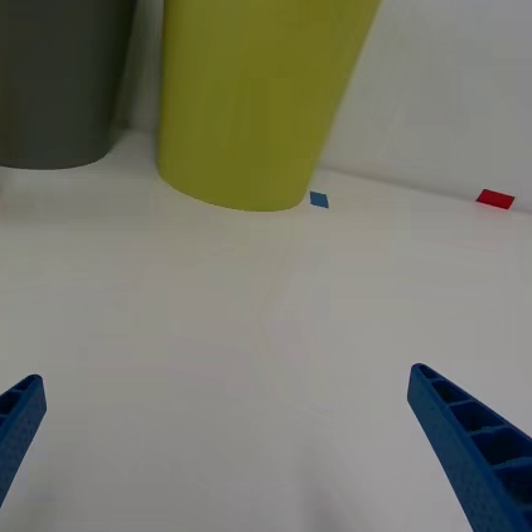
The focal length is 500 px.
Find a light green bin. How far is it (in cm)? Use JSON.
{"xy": [260, 42], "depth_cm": 37.6}
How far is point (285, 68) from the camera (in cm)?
38.8
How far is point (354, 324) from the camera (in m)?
0.330
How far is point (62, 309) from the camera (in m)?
0.284
